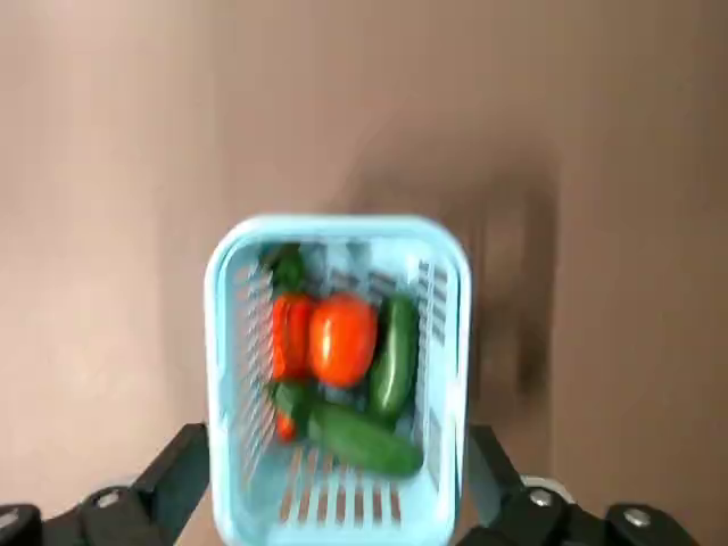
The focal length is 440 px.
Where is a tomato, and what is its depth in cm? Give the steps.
Pixel: (342, 330)
Edge pixels: (342, 294), (342, 387)
Size in the image = 387 - 294 = 93 px
Actual size ≈ 9.1 cm
Depth = focal length × actual size / size in the image = 440 × 9.1 / 93 = 43.1 cm
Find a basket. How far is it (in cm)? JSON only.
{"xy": [279, 494], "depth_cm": 41.2}
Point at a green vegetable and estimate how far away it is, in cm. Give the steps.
Pixel: (365, 444)
Edge pixels: (268, 394), (417, 470)
Size in the image = √((417 - 268)² + (470 - 394)²) = 167 px
Actual size ≈ 16.4 cm
Depth = focal length × actual size / size in the image = 440 × 16.4 / 167 = 43.2 cm
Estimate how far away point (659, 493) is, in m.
0.527
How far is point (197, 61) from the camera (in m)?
0.444
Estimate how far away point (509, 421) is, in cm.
50.9
